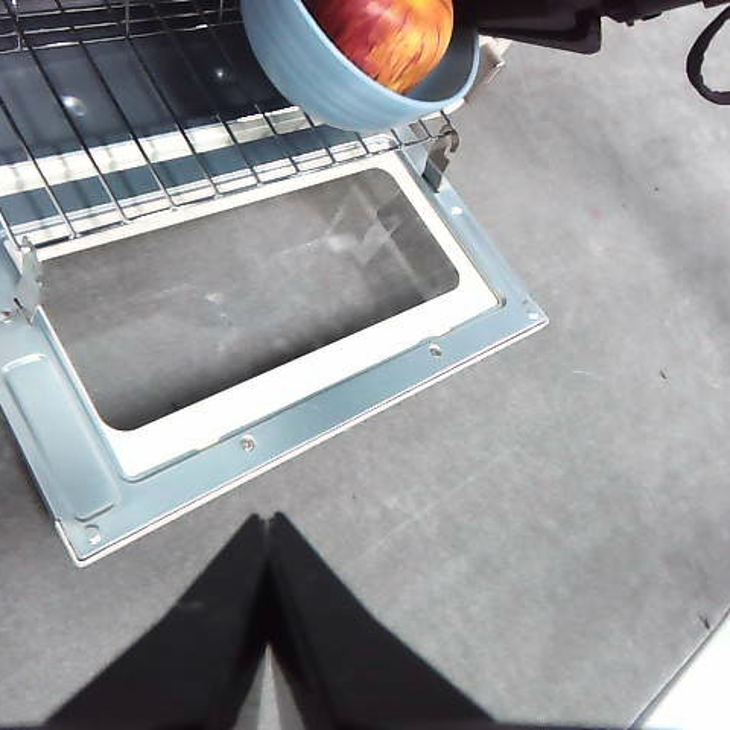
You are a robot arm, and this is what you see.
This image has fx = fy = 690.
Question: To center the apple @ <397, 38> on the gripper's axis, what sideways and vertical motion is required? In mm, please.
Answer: Shift 57 mm right and 100 mm up.

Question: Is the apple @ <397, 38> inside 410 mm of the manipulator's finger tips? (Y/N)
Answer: Y

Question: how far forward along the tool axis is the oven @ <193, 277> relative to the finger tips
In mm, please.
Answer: It's 269 mm.

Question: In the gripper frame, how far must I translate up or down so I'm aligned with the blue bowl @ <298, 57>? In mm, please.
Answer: Move the gripper 92 mm up.

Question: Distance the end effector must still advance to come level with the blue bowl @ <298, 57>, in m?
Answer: It's 0.23 m.

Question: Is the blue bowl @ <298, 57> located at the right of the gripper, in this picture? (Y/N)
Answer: Y

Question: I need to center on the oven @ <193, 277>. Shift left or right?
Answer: Left, judging by the image.

